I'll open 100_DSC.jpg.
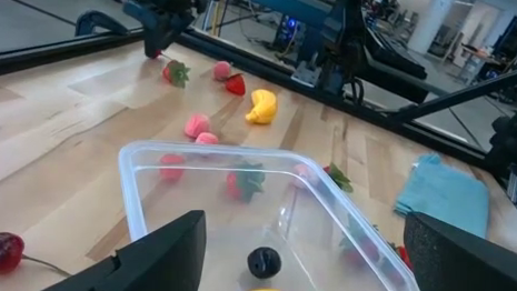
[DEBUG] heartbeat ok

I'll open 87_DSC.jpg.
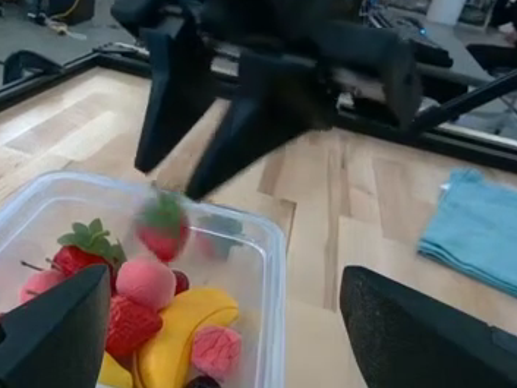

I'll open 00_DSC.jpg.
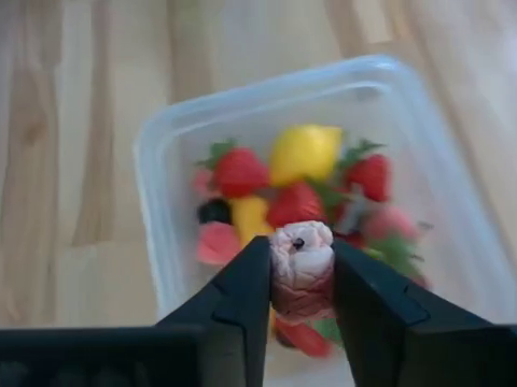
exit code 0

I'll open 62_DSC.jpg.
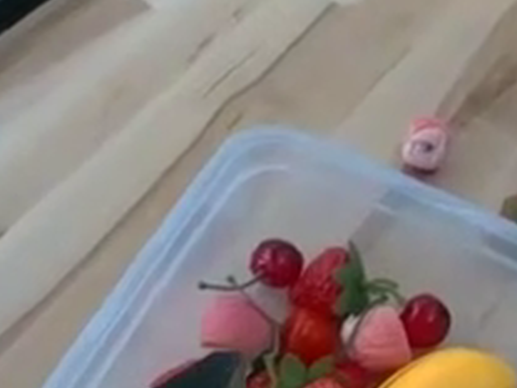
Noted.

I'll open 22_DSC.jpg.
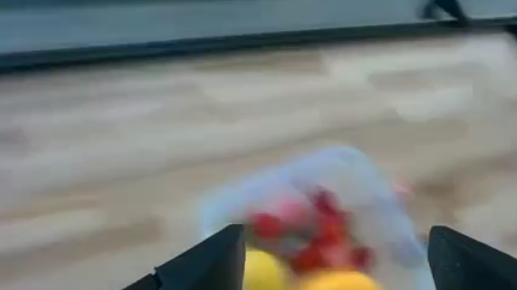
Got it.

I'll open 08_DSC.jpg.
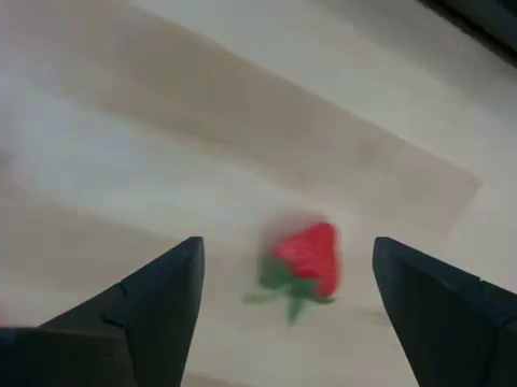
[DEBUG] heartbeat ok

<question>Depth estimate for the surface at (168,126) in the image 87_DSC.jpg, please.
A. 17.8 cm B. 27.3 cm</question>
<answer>B</answer>
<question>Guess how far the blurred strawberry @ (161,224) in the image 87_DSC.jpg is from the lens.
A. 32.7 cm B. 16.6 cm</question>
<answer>A</answer>
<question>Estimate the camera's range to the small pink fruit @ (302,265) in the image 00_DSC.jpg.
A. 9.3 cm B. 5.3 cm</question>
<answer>A</answer>
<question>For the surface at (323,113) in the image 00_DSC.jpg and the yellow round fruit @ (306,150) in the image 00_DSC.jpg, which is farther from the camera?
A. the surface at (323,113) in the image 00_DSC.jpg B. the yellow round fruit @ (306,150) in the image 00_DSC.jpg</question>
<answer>A</answer>
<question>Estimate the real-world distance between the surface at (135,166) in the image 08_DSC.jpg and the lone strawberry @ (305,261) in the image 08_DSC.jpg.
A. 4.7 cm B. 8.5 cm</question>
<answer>B</answer>
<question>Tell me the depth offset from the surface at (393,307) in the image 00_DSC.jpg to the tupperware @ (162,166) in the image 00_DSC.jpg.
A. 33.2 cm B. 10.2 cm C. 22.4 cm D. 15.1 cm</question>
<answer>D</answer>
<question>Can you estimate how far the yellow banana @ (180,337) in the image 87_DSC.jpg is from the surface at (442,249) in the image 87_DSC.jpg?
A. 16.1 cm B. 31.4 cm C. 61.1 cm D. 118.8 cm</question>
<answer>B</answer>
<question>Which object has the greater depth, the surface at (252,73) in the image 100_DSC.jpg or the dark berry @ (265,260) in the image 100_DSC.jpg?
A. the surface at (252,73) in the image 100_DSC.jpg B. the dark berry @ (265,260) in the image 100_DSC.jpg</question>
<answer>A</answer>
